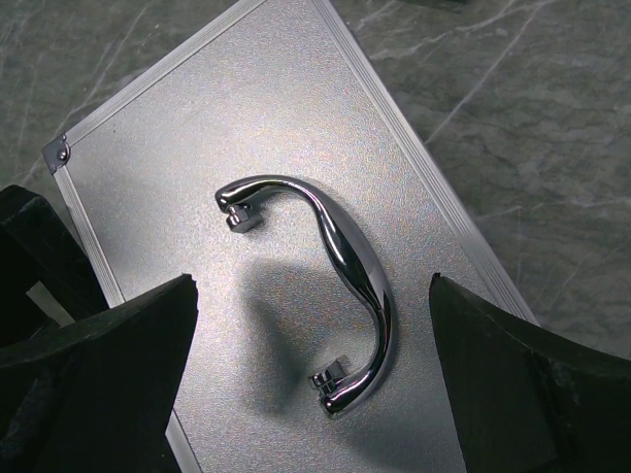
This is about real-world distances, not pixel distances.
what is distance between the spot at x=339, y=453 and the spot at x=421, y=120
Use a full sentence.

The actual distance between the spot at x=339, y=453 and the spot at x=421, y=120 is close to 24.5 cm.

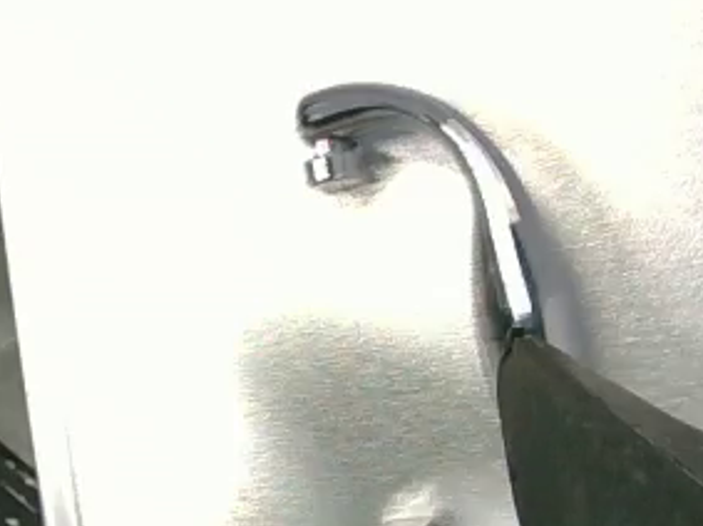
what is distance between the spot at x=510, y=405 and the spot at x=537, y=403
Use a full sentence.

The actual distance between the spot at x=510, y=405 and the spot at x=537, y=403 is close to 1.4 cm.

